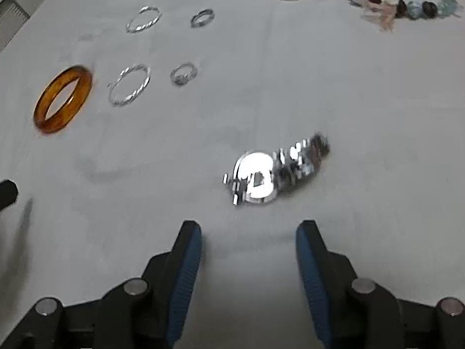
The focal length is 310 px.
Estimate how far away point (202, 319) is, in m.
0.12
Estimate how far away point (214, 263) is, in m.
0.13
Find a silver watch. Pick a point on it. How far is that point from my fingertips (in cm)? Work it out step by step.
Where the fingertips would meet: at (251, 233), depth ~ 12.9 cm
Silver watch: at (276, 173), depth ~ 13.8 cm
Forward = object depth - fingertip depth = 13.8 - 12.9 = 0.9 cm
Right of the fingertips ~ 1.1 cm
Down from the fingertips ~ -2.5 cm
Distance = sqrt(forward**2 + right**2 + down**2) = sqrt(0.9**2 + 1.1**2 + (-2.5)**2) = 2.9 cm
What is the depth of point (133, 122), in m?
0.19
